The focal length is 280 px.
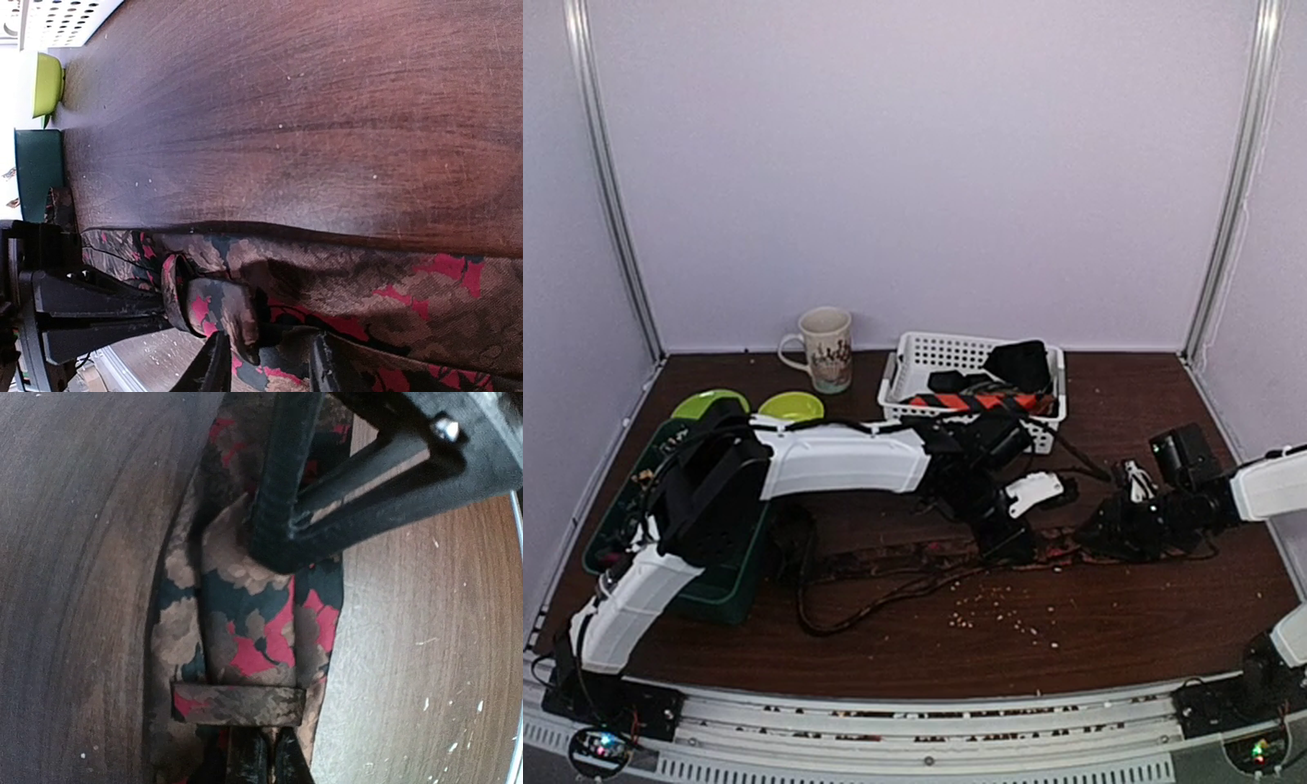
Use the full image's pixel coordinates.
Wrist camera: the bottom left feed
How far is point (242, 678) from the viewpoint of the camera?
0.090m

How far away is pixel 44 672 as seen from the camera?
8.4 cm

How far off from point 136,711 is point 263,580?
70 millimetres

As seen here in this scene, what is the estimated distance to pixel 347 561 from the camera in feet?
0.400

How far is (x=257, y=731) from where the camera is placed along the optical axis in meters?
0.084

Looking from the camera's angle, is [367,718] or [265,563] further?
[367,718]

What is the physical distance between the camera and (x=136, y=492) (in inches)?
4.17

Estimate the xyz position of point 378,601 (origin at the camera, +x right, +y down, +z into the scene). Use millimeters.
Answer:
(51, 2, 122)

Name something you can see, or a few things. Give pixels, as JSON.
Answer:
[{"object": "tie", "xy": [244, 629]}]

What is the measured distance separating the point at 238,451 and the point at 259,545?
0.063m

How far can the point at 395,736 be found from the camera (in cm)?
11.2

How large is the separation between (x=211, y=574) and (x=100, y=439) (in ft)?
0.323

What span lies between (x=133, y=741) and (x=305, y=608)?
8.5 centimetres

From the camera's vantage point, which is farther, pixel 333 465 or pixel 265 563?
pixel 333 465

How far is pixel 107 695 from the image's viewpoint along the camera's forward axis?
90mm

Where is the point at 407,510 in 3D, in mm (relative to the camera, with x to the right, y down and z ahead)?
(35, -22, 61)

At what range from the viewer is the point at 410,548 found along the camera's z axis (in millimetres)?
133

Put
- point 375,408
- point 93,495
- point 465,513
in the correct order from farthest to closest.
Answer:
point 465,513 > point 93,495 > point 375,408
